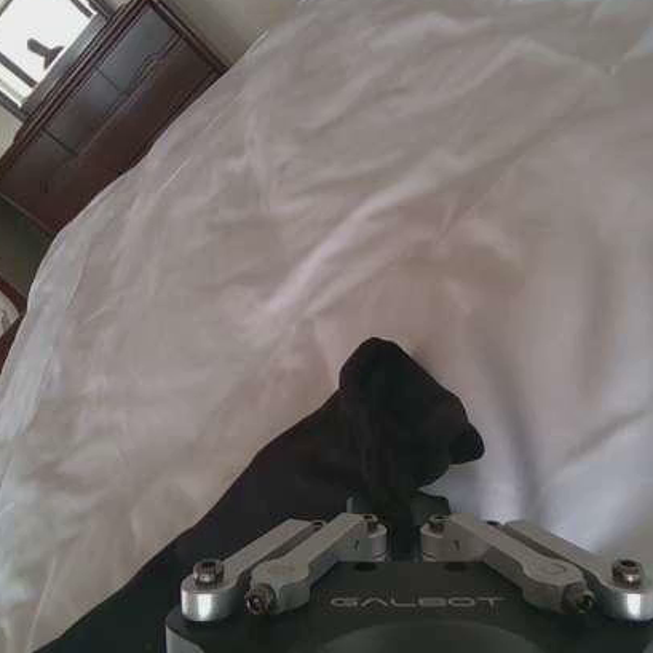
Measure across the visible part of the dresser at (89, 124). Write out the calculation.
Physical size ≈ 112.5 cm
Edges: (12, 205), (185, 25)
Size in the image = √((185 - 12)² + (205 - 25)²) = 250 px
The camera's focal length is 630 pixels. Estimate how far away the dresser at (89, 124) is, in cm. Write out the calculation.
Depth = focal length × physical size / size in the image = 630 × 112.5 / 250 = 283.5 cm
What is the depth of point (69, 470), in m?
0.577
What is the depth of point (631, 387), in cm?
22.8
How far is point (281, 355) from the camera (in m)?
0.459
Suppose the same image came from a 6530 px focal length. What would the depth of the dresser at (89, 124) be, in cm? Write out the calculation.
Depth = focal length × physical size / size in the image = 6530 × 112.5 / 250 = 2938.5 cm
